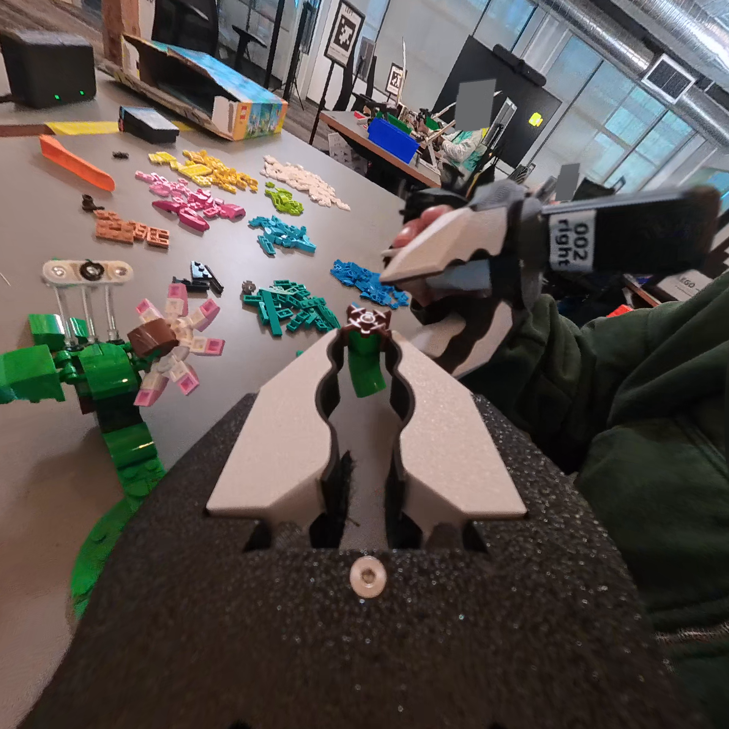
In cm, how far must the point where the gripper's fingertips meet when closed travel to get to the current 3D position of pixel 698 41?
617.7

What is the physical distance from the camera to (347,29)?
213.6cm

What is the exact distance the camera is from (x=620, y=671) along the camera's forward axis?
41 millimetres

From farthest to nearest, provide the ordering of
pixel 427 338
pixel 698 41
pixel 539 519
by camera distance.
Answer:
pixel 698 41, pixel 427 338, pixel 539 519

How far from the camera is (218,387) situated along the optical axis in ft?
0.667

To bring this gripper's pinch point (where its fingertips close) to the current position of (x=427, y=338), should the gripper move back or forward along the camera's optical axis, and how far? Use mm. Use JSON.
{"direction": "forward", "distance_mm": 51}

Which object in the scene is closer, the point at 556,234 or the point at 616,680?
the point at 616,680

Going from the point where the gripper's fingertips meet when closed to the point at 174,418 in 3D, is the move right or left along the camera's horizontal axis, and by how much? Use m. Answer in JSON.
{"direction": "left", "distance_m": 0.110}

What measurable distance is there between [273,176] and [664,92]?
691.3 centimetres

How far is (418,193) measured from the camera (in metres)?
0.220

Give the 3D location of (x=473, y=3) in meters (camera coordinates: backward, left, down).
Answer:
(-4.696, -1.676, -5.541)

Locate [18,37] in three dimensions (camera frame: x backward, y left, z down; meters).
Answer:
(-0.295, 0.334, -0.315)

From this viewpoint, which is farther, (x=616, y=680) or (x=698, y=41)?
(x=698, y=41)

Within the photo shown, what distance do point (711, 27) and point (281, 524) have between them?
621.4 centimetres

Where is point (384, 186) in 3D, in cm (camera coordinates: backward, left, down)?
(-192.5, -12.5, -112.2)

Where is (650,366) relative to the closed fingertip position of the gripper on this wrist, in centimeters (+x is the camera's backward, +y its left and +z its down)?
(-10.9, -24.4, 1.7)

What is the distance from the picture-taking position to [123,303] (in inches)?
8.45

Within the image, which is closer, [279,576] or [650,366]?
[279,576]

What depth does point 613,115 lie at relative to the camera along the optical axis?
484.1 centimetres

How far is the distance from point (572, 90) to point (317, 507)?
7197 mm

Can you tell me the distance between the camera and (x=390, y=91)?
4.048m

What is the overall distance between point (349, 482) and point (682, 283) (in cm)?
85.1

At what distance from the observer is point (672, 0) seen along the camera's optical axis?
128.96 inches

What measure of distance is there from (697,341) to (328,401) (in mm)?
305

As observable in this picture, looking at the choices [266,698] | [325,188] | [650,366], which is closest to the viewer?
[266,698]

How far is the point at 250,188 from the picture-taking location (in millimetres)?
441

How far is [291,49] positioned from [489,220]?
6930 millimetres
